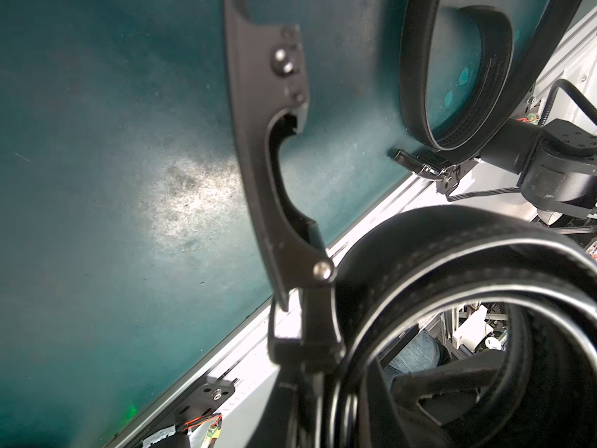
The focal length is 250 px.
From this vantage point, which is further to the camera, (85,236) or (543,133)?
(543,133)

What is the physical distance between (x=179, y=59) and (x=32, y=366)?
25.3cm

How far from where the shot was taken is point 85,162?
0.165 metres

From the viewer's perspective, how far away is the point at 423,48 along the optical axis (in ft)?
0.662

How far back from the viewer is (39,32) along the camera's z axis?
0.428 ft

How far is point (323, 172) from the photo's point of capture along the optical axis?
0.834 feet

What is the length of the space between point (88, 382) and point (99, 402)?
0.037 m

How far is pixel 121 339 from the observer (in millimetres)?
246

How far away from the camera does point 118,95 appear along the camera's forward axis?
155mm

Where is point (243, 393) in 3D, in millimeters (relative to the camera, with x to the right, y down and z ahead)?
(-77, 230, 375)

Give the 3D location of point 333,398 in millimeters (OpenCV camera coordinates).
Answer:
(10, 45, 70)

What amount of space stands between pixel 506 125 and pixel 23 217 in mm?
477

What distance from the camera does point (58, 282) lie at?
0.195 meters

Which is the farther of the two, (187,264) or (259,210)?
(187,264)

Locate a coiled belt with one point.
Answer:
(485, 240)

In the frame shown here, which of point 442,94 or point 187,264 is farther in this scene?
point 442,94

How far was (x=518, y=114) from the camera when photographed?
0.333m

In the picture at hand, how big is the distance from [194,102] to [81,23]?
0.059 m
